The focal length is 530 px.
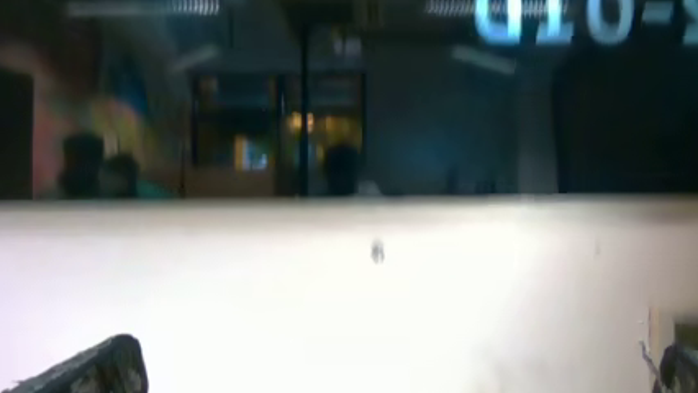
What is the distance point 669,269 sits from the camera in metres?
0.644

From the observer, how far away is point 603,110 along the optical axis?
69.2 cm

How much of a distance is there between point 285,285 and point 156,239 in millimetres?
174

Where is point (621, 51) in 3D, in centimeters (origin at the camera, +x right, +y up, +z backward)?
(37.9, 20.1, -69.2)

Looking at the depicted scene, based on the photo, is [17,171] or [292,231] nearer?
[292,231]

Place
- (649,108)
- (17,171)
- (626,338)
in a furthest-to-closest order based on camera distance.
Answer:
(17,171)
(649,108)
(626,338)

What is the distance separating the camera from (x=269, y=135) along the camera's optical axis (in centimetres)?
72.8

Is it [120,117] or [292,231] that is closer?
[292,231]

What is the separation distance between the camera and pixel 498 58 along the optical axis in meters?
0.708

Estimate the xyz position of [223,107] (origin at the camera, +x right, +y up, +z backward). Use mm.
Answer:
(-167, 122, -735)

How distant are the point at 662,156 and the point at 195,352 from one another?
0.662 meters

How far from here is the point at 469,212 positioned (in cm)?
67.4

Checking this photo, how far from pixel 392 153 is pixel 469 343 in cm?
26.4

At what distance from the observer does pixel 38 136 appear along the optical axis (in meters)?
0.747

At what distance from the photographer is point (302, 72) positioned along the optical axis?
2.395 feet

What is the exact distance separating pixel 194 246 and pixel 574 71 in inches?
21.88

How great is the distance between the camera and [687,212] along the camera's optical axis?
653 millimetres

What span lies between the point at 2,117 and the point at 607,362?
2.789 ft

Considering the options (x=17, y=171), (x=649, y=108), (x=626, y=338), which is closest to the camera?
(x=626, y=338)

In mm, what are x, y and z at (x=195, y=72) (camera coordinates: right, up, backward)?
(-206, 169, -741)

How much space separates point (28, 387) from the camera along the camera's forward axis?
0.253ft

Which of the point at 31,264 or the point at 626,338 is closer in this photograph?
the point at 626,338

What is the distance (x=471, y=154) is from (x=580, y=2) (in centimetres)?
26.5
